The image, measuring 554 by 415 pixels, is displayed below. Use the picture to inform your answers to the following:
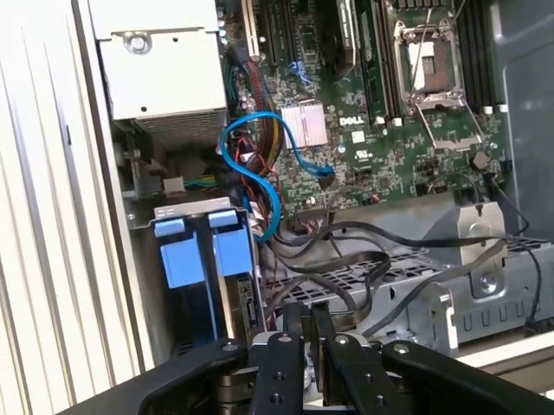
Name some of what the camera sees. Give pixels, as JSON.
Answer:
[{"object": "black cables", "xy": [346, 259]}]

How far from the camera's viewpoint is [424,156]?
1.278ft

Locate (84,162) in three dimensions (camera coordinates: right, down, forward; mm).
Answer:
(-185, -47, 328)

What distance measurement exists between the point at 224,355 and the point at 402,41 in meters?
0.392

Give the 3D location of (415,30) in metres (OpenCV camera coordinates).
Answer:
(0.155, -0.202, 0.378)

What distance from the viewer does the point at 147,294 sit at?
0.224m

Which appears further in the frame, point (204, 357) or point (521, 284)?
point (521, 284)

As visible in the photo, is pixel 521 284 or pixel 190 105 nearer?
pixel 190 105

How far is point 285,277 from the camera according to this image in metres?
0.362

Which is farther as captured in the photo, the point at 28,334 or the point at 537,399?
the point at 28,334

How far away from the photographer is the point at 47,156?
320mm

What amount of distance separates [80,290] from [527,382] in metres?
0.382

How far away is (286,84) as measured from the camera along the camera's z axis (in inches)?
13.82

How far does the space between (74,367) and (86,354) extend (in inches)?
0.63

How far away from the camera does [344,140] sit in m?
0.368

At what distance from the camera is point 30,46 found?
12.43 inches

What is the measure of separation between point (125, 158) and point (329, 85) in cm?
23.3

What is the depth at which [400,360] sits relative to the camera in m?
0.095
